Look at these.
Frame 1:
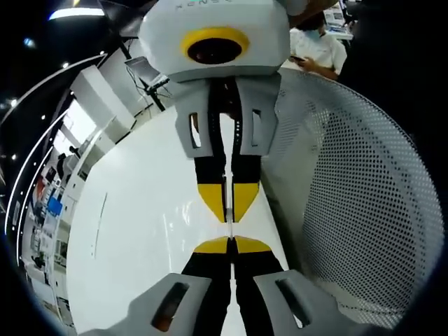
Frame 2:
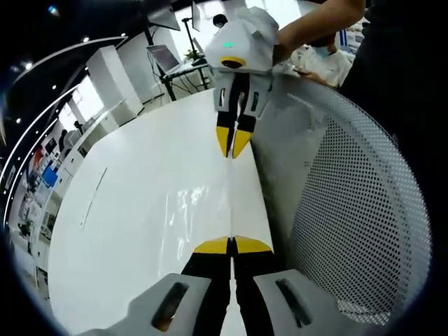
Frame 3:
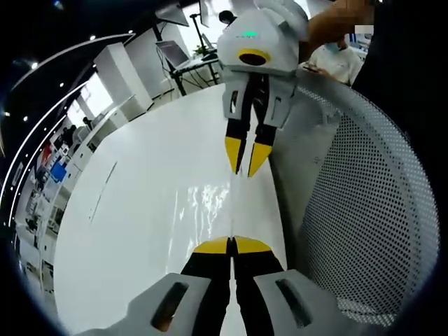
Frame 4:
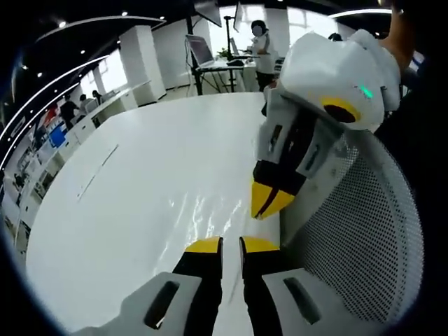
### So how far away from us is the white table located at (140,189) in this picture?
30.3 centimeters

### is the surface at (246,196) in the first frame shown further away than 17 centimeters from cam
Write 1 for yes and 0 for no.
0

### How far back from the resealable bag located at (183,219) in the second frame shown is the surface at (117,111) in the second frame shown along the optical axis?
290.8 centimeters

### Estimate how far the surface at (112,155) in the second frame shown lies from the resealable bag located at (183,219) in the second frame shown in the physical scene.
56.3 centimeters

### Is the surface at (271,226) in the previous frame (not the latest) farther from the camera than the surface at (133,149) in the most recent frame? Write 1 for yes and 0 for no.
0

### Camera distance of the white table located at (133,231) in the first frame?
29.2 centimeters

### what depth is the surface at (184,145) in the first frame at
10.8 centimeters

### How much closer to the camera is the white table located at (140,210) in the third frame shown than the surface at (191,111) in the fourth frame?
29.7 centimeters

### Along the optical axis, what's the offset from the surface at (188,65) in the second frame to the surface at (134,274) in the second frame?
-56.0 centimeters

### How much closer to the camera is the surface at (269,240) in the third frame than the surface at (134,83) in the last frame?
307.1 centimeters

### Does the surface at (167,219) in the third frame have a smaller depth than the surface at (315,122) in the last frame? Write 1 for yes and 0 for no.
0

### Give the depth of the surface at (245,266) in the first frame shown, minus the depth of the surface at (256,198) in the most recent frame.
-8.0 centimeters

